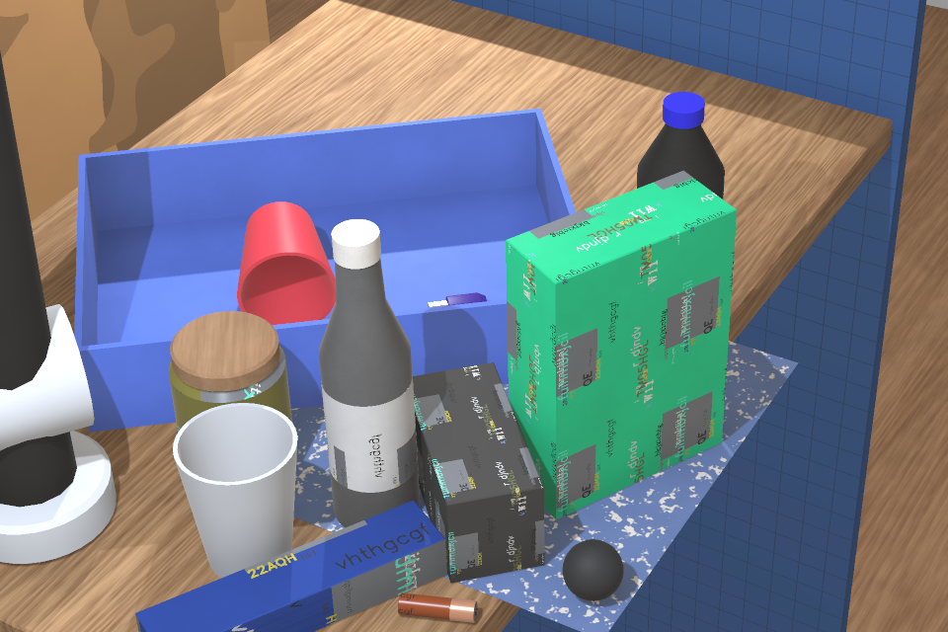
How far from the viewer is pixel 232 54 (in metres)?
2.074

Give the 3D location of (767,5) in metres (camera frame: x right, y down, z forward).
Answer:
(0.261, -0.276, 1.737)

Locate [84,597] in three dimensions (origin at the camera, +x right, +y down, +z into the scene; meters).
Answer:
(-0.257, 0.186, 1.292)

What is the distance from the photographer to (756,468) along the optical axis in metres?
2.056

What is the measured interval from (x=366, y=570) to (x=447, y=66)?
2.288ft

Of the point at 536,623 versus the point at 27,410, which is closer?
the point at 27,410

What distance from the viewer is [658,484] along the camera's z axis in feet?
4.474

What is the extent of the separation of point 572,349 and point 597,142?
0.495m

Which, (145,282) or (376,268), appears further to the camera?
(145,282)

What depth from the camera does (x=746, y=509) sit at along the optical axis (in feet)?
6.881

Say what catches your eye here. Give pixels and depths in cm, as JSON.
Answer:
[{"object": "bottle", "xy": [366, 385], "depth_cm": 125.0}, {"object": "battery", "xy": [437, 607], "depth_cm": 125.9}]

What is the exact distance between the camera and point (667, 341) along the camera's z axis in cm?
130.3

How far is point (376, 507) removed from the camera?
4.312 feet

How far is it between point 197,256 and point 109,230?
0.087 m

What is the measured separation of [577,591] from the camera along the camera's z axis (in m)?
1.259

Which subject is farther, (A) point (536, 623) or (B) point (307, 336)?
(A) point (536, 623)

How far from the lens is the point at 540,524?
127.9 centimetres

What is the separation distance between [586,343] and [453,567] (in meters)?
0.172
